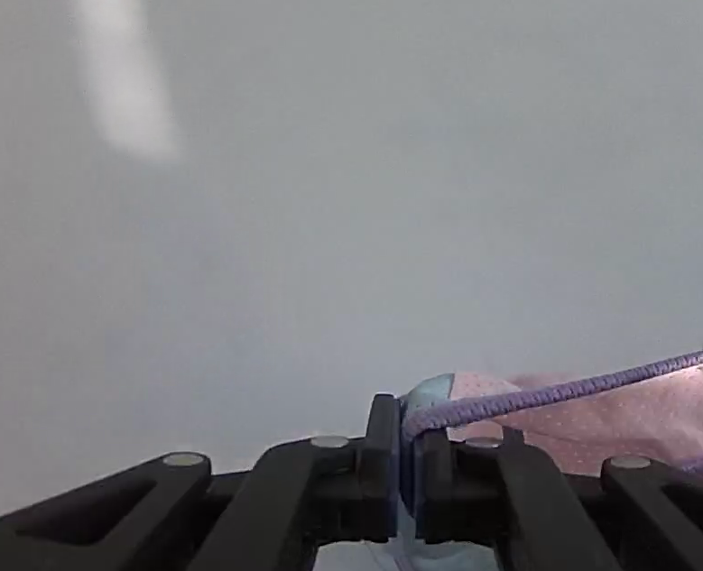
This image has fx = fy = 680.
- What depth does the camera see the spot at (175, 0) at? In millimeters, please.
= 629
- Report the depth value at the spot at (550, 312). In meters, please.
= 0.690
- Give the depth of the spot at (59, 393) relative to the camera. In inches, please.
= 25.2
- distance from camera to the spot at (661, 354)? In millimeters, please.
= 706
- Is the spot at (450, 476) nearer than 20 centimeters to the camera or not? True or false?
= True
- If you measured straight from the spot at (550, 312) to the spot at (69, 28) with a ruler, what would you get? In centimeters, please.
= 58.6
